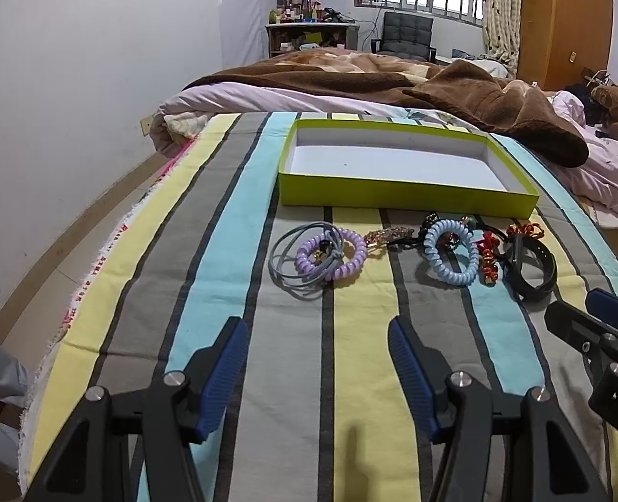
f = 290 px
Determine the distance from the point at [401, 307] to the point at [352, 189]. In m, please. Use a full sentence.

Taking depth into account, the point at [401, 307] and the point at [352, 189] are 0.116 metres apart.

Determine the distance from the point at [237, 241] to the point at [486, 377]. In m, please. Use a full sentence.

Taking depth into account, the point at [237, 241] and the point at [486, 377] are 0.211 metres apart.

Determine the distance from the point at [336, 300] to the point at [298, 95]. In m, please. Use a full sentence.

Taking depth into account, the point at [336, 300] and the point at [298, 95] are 0.608 metres apart.

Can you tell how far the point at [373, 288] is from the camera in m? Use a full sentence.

From where the picture was taken, the point at [373, 288] is about 0.199 metres away.

